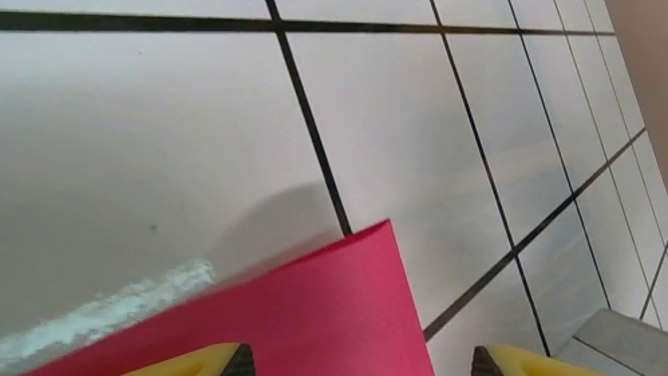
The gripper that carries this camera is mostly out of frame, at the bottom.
How far from the tips of my gripper is the paper located at 328,323? 3.8 centimeters
